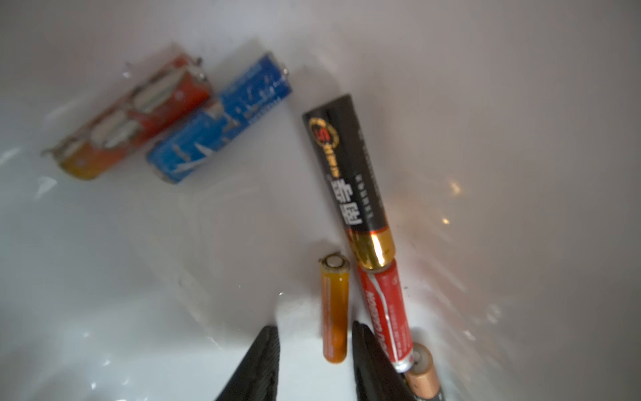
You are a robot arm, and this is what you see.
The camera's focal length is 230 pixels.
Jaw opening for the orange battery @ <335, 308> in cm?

1.1 cm

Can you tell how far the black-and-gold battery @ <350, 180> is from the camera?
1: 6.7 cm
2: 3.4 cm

1

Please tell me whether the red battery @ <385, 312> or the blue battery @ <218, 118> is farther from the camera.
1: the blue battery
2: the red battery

2

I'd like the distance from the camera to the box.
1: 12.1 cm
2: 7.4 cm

2

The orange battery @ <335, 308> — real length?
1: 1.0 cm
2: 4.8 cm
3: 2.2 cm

2

